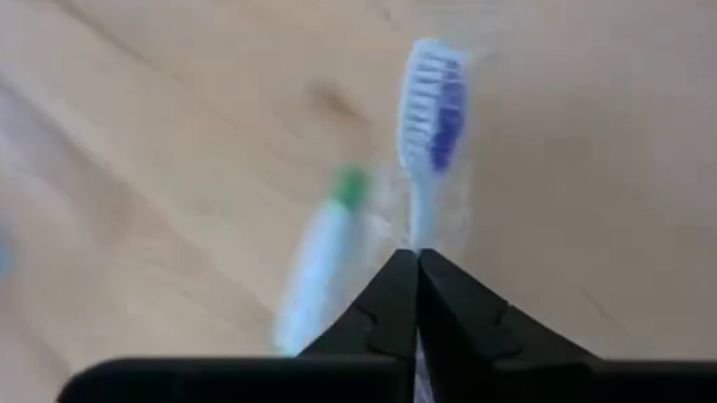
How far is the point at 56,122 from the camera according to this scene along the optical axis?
0.625 feet

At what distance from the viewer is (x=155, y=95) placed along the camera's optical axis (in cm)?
16.6

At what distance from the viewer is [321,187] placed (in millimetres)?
143

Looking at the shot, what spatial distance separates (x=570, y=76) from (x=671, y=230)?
1.79 inches

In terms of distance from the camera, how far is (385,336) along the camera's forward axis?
2.50 inches

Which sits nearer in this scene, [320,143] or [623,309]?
[623,309]

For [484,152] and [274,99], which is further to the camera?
[274,99]

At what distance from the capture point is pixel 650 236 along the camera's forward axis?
4.24 inches

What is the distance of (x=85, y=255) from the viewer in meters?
0.194

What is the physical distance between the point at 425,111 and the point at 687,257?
75mm

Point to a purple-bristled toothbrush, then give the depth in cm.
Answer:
[429,119], 12.3 cm

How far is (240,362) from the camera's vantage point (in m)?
0.036

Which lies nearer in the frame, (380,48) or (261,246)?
(380,48)

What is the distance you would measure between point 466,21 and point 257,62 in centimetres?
6.9

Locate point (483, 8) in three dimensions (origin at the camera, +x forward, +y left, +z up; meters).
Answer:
(0.117, -0.034, 0.052)

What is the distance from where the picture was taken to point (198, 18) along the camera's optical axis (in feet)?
0.506

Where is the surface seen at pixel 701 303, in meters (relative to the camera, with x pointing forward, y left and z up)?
(0.105, -0.084, -0.025)

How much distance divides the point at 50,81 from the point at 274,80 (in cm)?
11.4

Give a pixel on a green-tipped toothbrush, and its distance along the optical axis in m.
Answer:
[318, 267], 0.143 m
